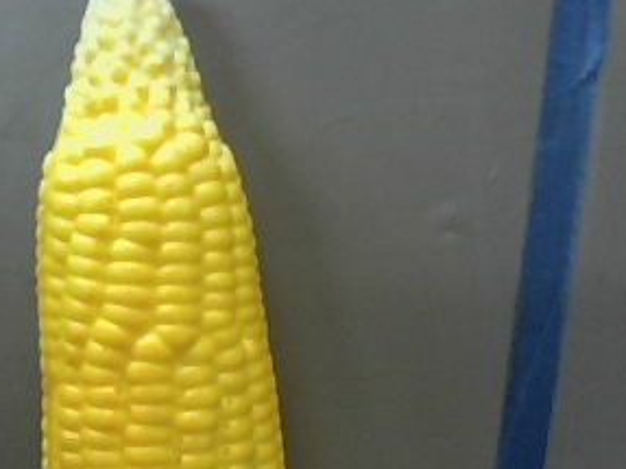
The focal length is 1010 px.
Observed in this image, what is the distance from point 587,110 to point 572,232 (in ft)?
0.078

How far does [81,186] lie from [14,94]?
0.049m

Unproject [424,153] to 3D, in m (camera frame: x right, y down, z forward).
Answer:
(0.022, -0.016, 0.208)

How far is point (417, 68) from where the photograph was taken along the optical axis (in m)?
0.206

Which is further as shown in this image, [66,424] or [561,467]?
[561,467]

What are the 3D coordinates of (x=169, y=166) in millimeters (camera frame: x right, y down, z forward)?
(-25, -12, 176)

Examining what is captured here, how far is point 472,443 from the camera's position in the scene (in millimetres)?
213

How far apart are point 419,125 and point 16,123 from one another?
0.279ft

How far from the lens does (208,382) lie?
177mm

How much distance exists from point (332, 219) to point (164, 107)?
48 mm

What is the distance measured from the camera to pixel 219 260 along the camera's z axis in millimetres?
179

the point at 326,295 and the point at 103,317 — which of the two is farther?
the point at 326,295

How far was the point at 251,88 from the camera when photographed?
0.687ft

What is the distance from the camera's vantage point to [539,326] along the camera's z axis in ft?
0.687

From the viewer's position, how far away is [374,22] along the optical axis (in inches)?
8.11

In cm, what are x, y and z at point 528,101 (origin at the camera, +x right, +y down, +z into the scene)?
(4.2, -2.6, 20.5)

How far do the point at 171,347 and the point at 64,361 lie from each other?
21 mm

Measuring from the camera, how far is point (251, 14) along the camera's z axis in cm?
20.8

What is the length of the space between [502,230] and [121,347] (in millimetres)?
82

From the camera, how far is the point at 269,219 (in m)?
0.212

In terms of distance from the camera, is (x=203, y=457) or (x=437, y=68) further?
(x=437, y=68)
